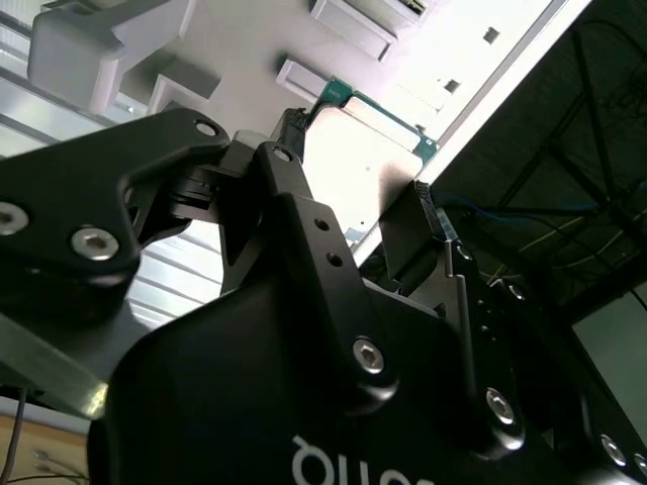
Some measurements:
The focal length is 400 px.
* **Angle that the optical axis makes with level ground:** 49 deg
